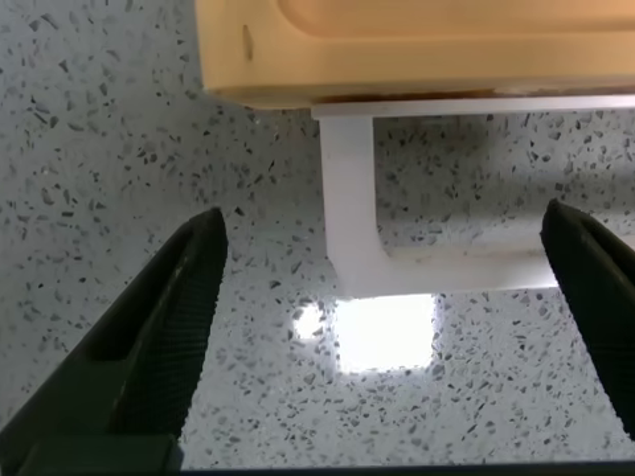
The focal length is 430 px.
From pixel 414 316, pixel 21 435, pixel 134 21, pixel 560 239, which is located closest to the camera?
pixel 21 435

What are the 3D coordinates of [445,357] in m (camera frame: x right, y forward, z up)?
(0.054, 0.176, -0.050)

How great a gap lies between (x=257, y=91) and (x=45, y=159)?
11.6 cm

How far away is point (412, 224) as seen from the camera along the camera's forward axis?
0.535ft

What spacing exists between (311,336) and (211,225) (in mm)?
80

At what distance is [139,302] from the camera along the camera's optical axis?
8.7 centimetres

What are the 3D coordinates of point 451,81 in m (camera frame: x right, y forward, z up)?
(0.025, 0.079, 0.030)

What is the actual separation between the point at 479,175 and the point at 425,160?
0.022 meters

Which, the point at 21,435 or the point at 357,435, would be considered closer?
the point at 21,435

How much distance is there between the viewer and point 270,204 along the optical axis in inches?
6.37

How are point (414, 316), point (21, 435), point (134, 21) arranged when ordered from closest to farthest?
point (21, 435) < point (134, 21) < point (414, 316)

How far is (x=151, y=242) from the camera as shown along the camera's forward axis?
0.544 ft

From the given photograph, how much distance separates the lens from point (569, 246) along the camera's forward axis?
0.100m

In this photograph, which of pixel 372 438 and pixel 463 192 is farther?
pixel 372 438

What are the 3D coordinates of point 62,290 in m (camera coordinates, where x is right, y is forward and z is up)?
(-0.097, 0.170, -0.020)

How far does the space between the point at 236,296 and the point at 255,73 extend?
0.109 metres

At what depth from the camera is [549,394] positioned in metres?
0.180

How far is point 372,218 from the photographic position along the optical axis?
0.391ft

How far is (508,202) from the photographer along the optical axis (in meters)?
0.160

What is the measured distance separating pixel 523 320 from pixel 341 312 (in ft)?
0.249

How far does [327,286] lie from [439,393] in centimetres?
6.9

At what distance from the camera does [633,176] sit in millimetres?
158

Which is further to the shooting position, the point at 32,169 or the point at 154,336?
the point at 32,169
